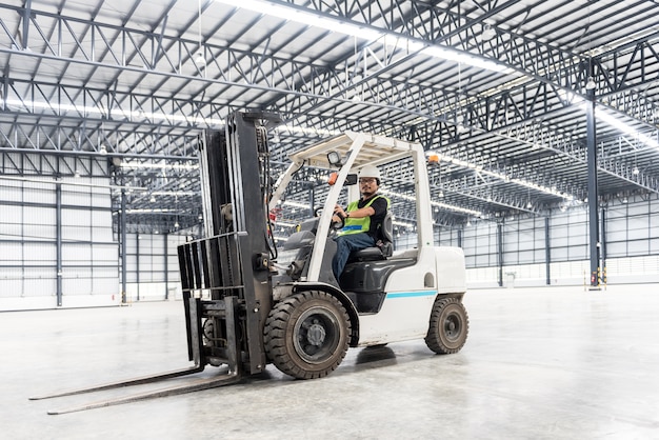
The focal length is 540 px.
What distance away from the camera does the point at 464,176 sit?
41.4m

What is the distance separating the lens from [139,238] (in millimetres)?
58250

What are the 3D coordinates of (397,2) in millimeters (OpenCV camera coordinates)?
(2047, -6553, 16406)

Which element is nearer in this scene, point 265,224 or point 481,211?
point 265,224

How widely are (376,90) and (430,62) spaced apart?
3.18m

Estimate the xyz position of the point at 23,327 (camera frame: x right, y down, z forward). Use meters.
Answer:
(-8.81, 3.11, 15.67)

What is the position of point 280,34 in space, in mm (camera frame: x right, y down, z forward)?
(-1710, -6492, 19016)

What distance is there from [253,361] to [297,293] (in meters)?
0.78

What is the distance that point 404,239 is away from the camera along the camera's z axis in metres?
70.4

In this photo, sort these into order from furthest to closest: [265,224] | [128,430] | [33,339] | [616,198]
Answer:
[616,198], [33,339], [265,224], [128,430]

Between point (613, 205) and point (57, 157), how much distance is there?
44808mm

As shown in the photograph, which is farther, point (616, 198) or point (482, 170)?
point (616, 198)

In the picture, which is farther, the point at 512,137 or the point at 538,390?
the point at 512,137

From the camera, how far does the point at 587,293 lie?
2584cm

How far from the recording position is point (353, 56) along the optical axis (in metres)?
20.9

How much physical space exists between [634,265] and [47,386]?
161 feet

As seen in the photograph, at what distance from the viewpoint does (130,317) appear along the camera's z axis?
19.9m

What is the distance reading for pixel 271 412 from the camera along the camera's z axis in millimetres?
3943

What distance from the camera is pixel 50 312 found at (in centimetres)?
2977

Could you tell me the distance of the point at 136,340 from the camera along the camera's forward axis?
10.2 meters

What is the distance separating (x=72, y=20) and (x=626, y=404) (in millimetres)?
17797

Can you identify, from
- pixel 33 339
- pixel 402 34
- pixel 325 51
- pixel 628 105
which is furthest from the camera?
pixel 628 105

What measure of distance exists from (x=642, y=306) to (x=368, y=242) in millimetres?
11768
